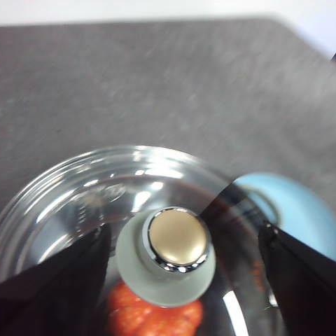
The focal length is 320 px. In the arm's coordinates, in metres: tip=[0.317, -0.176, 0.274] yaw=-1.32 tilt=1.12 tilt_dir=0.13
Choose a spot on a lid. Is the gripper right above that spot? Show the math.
Lid: pixel (82, 210)
Spot straight below the gripper: (150, 307)
Gap right in the image ~ -0.061 m
Gap up in the image ~ 0.103 m
Image right, in the arm's axes = (cos(yaw), sin(yaw)) = (cos(-1.32), sin(-1.32)) = (0.248, -0.969)
Image up, in the arm's axes = (-sin(yaw), cos(yaw)) = (0.969, 0.248)
Move = gap right * image right + gap up * image up = -0.061 * (0.248, -0.969) + 0.103 * (0.969, 0.248) = (0.085, 0.085) m
New position = tip + move = (0.317, -0.176) + (0.085, 0.085) = (0.402, -0.091) m
Length of the move = sqrt(0.085**2 + 0.085**2) = 0.120 m
Lined up (within 0.02 m)? 0.120 >= 0.02, so no
